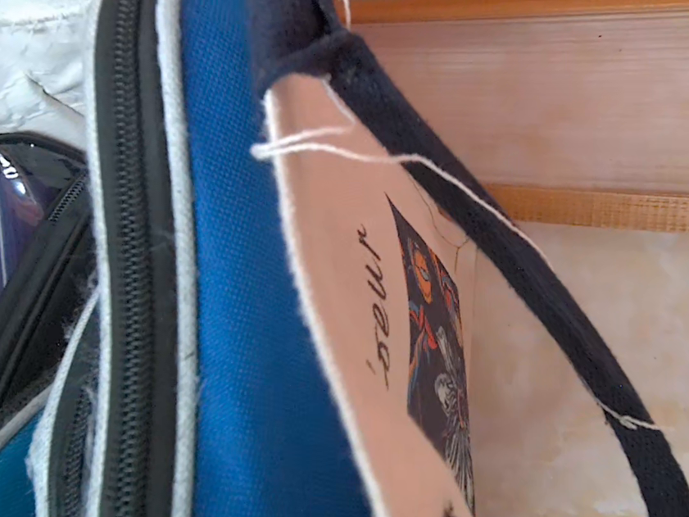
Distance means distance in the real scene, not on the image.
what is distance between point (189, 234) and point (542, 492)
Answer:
25.0 centimeters
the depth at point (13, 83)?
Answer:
22.6 centimeters
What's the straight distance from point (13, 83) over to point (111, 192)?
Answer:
15.6 centimeters
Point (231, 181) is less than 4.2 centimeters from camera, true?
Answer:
no
